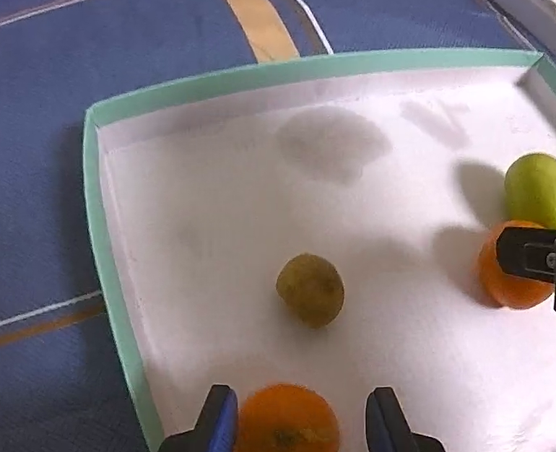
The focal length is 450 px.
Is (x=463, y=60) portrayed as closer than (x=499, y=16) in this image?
Yes

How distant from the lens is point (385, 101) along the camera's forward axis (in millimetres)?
242

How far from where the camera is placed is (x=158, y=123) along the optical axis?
20.1 centimetres

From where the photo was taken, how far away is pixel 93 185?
0.162 meters

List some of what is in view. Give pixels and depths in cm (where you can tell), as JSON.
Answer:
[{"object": "tray", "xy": [117, 235]}, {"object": "orange", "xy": [287, 446], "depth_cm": 11.9}]

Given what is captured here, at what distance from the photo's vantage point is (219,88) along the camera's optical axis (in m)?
0.201

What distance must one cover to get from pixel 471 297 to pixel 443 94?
135mm

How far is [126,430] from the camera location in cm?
14.4

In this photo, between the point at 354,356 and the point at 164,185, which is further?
the point at 164,185

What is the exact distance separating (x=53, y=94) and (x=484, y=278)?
0.238 meters

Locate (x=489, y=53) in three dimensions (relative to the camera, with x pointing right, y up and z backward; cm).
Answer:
(13.2, 11.4, -24.5)

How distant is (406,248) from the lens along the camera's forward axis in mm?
194

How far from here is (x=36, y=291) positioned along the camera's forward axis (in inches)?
6.51

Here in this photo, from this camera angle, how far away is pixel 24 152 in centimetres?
19.7

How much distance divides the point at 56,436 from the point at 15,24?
26.9cm

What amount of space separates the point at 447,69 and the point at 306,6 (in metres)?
0.103

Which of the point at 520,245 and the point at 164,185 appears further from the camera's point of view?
the point at 164,185

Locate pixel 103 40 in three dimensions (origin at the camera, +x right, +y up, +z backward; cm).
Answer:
(-10.7, 11.7, -24.1)
